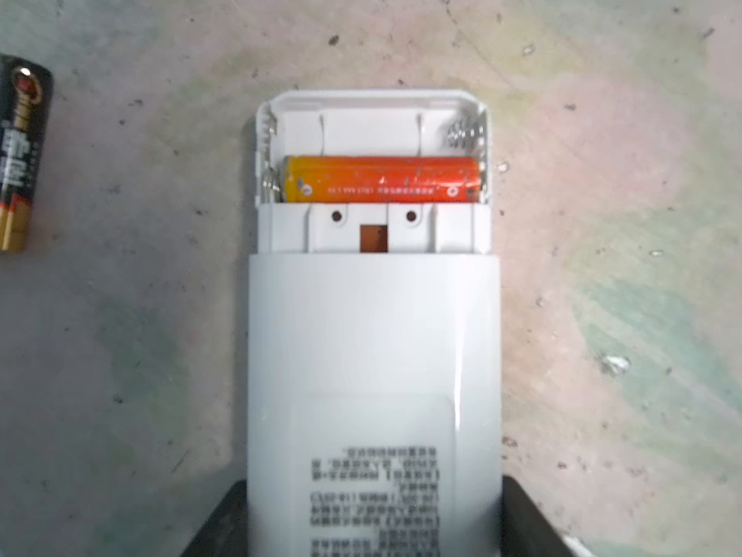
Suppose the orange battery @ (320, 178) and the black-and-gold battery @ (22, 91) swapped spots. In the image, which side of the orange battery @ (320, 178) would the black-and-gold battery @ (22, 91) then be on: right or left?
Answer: Right
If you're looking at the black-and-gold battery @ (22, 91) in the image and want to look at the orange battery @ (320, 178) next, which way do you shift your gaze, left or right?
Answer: Right
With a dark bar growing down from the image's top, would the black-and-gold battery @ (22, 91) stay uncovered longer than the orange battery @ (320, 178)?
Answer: No
